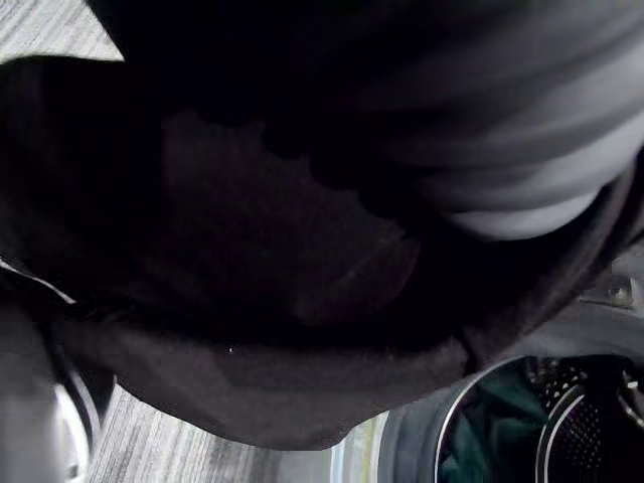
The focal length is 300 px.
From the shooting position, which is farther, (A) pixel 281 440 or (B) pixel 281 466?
(B) pixel 281 466

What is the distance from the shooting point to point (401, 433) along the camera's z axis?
1.289ft

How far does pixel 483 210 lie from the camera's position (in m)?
0.07

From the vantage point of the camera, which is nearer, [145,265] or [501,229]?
[501,229]

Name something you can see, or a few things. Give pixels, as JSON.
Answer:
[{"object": "garment", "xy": [251, 303]}]

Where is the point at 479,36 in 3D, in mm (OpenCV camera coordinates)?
(19, -28, 40)

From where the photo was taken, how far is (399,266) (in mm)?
100

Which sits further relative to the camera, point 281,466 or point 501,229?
point 281,466

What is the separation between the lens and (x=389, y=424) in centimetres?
40.6

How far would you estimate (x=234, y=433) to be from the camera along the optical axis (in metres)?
0.10

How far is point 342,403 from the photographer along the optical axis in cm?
9.5

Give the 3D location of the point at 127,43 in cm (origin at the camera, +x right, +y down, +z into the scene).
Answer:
(-7.4, -7.5, 11.0)

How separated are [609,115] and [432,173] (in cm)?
2.8

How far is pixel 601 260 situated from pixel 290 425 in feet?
0.34

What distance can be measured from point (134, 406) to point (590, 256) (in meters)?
0.61

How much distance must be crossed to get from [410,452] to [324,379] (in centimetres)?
36.8

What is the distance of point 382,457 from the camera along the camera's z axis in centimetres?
39.4

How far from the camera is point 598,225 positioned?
77 mm
